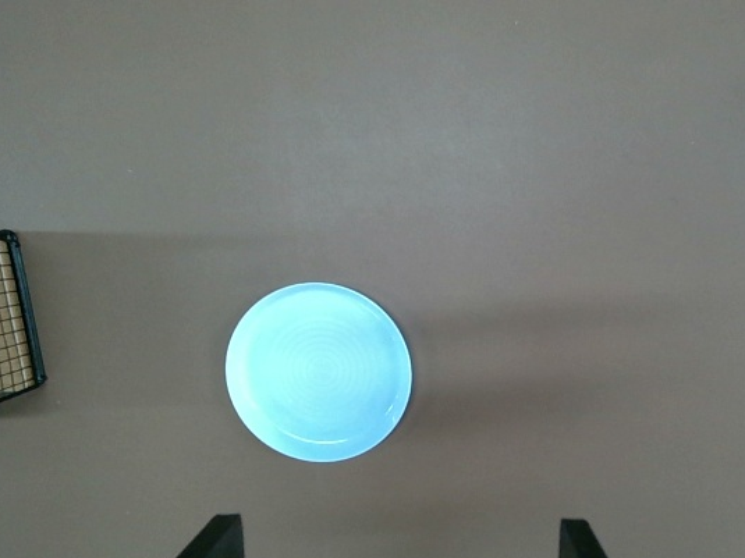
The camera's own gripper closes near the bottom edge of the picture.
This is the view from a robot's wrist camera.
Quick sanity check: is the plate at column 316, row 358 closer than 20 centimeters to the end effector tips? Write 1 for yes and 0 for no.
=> 0
